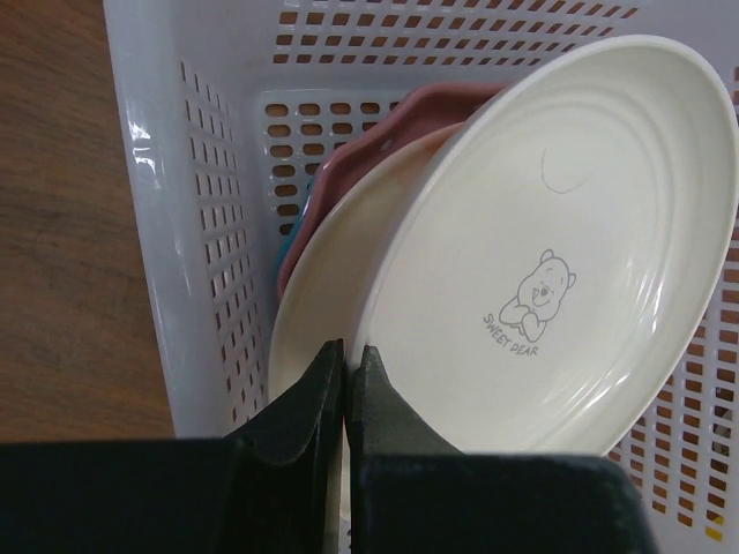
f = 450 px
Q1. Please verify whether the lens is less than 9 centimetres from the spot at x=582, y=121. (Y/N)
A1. N

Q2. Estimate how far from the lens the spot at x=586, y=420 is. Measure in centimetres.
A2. 22.0 centimetres

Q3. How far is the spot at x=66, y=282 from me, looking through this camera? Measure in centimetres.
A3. 19.9 centimetres

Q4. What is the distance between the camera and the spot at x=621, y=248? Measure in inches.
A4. 7.8 inches

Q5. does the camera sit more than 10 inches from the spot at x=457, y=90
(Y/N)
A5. N

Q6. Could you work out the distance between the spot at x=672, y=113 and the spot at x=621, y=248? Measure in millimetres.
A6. 59 millimetres

